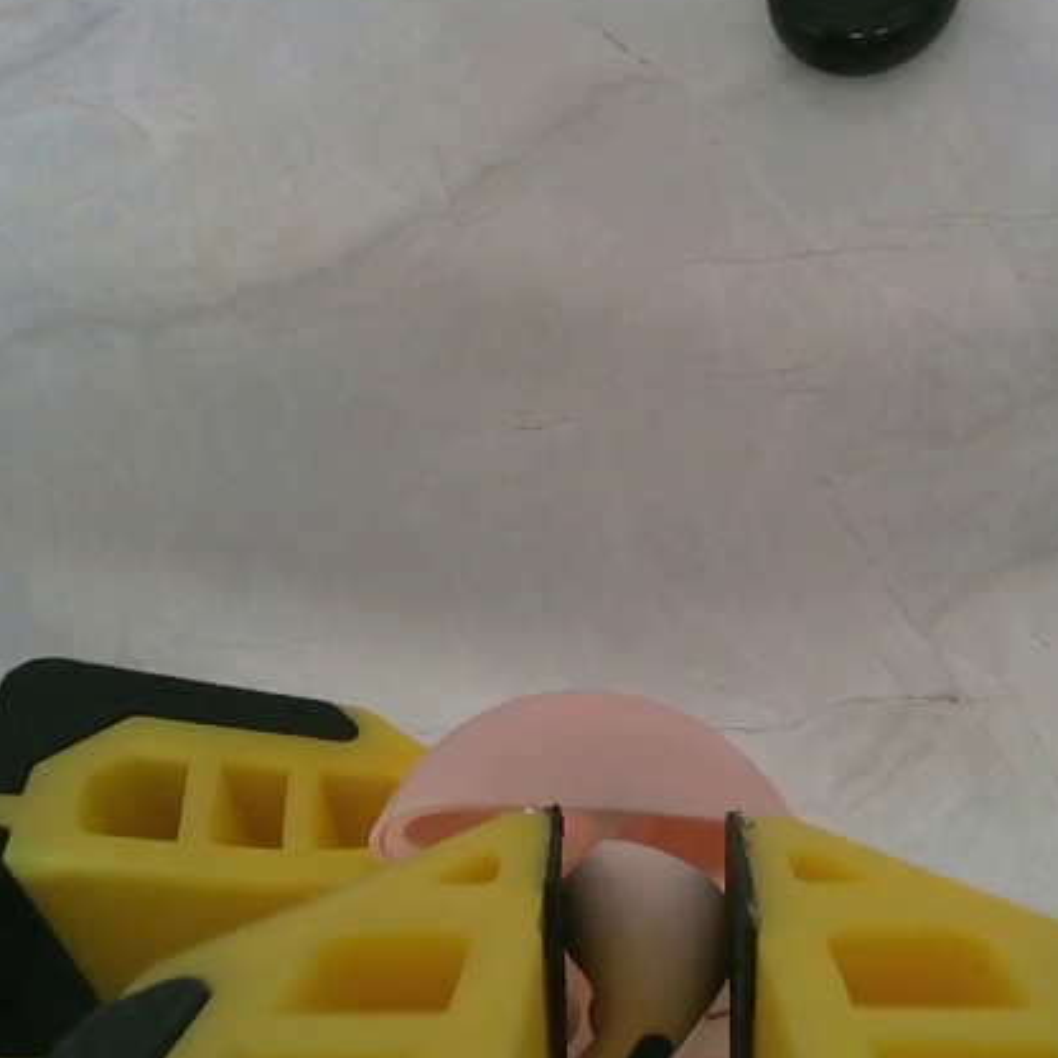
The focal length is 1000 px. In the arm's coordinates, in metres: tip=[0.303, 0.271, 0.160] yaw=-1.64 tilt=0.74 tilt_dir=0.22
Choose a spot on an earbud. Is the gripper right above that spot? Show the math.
Earbud: pixel (647, 911)
Where the gripper would land: (647, 871)
Offset right in the picture ~ 0.001 m
Offset up in the picture ~ -0.003 m
Picture right, in the arm's axes = (cos(yaw), sin(yaw)) = (cos(-1.64), sin(-1.64)) = (-0.069, -0.998)
Picture up, in the arm's axes = (-sin(yaw), cos(yaw)) = (0.998, -0.069)
Move = offset right * picture right + offset up * picture up = 0.001 * (-0.069, -0.998) + (-0.003) * (0.998, -0.069) = (-0.003, -0.001) m
Goal = tip + move = (0.303, 0.271) + (-0.003, -0.001) = (0.300, 0.270) m
Distance to move = sqrt((-0.003)**2 + (-0.001)**2) = 0.003 m
Lined up (within 0.02 m)? 0.003 < 0.02, so yes
